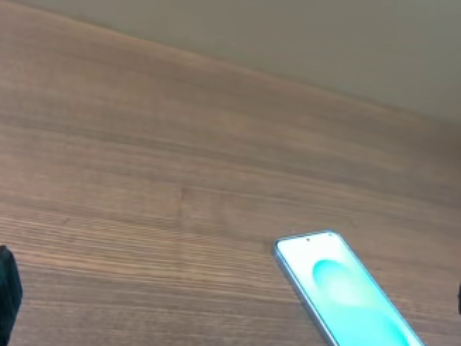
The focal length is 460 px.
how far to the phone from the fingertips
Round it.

27 centimetres.

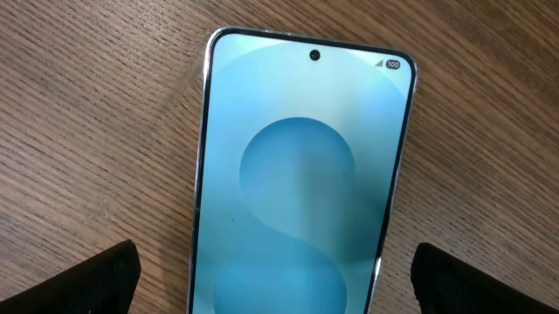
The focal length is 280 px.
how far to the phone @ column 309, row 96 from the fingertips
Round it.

6 centimetres.

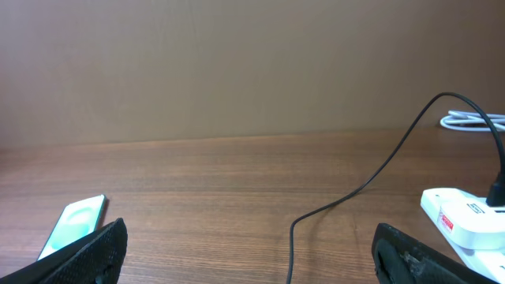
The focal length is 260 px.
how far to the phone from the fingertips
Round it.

43 centimetres.

